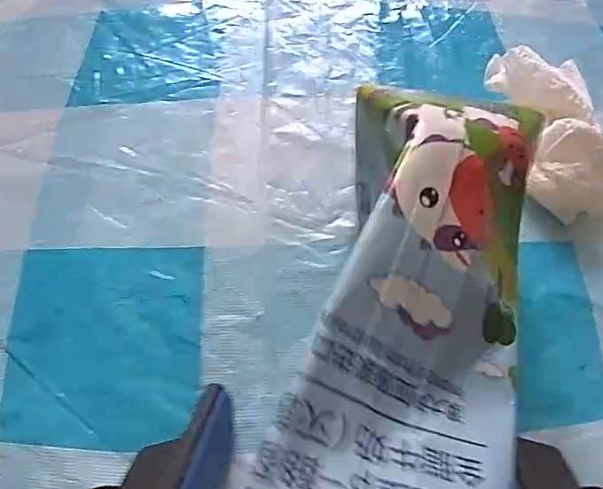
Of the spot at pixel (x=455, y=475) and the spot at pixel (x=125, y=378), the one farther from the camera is the spot at pixel (x=125, y=378).
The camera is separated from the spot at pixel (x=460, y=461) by 89 millimeters.
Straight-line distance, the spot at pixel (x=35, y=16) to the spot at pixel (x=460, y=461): 228 millimeters.
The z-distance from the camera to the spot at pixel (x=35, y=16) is 200 millimeters.
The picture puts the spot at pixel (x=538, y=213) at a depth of 158 millimeters.
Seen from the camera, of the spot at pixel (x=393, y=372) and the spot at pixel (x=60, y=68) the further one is the spot at pixel (x=60, y=68).
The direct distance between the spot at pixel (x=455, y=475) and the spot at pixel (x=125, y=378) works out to 83 millimeters.
